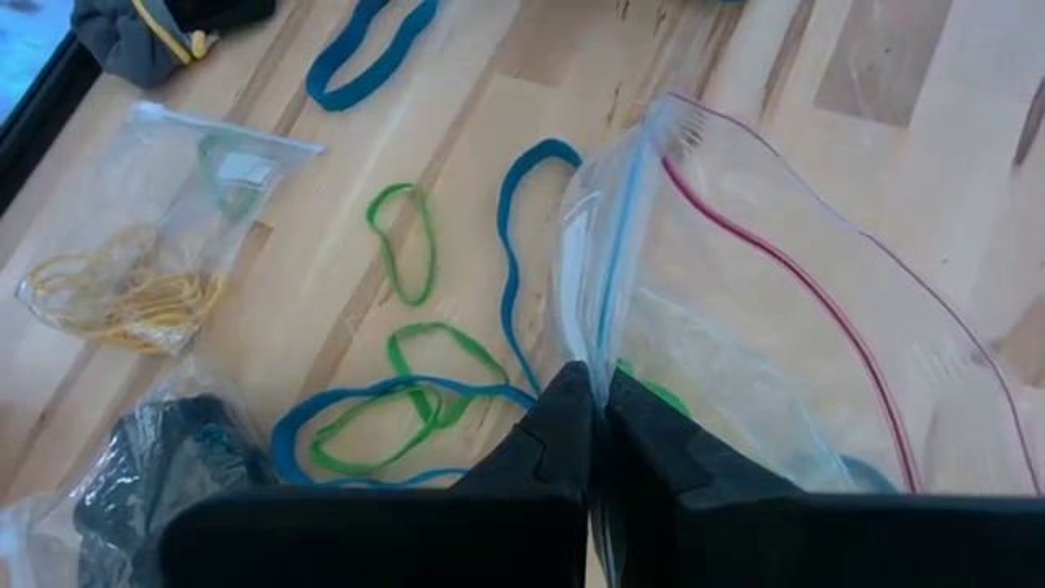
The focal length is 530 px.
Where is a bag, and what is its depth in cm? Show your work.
Position in the image: (121, 283)
Opposite edges: (82, 338), (229, 124)
Size in the image = √((229 − 82)² + (338 − 124)²) = 260 px
Actual size ≈ 16.1 cm
Distance from the camera = focal length × actual size ÷ size in the image = 530 × 16.1 ÷ 260 = 32.8 cm
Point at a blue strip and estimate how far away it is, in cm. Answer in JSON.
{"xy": [350, 95], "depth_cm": 33.6}
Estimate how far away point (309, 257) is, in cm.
31.1
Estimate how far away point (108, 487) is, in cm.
24.2
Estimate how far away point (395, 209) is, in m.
0.307
